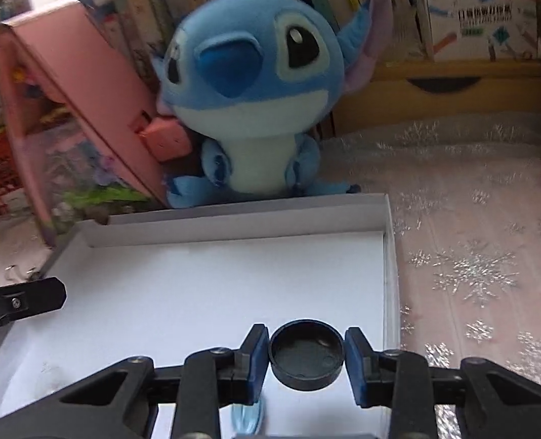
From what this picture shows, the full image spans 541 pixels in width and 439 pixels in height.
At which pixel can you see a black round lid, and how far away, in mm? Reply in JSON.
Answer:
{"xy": [305, 360], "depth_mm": 141}

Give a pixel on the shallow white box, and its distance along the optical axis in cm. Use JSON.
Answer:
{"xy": [229, 224], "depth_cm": 29.7}

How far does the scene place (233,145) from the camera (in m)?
0.29

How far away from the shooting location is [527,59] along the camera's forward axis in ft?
0.95

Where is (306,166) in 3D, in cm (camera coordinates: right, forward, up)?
(2.8, 29.1, 4.2)

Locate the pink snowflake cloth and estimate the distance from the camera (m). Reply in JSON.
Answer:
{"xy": [537, 305], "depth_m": 0.186}

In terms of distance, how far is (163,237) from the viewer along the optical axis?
323 mm

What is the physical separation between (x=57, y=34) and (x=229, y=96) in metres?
0.19

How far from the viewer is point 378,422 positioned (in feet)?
0.54

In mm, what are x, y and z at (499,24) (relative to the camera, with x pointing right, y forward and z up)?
(214, 279, 195)

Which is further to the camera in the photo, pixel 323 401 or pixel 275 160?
pixel 275 160

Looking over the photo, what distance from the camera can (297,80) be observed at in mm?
250

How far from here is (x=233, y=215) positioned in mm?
292

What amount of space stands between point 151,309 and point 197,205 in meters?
0.09

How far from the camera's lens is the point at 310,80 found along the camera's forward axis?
254 mm

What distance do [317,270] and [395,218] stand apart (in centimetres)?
7.9

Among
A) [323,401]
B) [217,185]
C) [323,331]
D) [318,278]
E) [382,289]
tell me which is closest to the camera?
[323,331]

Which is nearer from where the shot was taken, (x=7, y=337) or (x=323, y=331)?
(x=323, y=331)

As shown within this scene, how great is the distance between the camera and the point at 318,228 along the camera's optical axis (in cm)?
28.1

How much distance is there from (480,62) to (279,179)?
9.08 inches
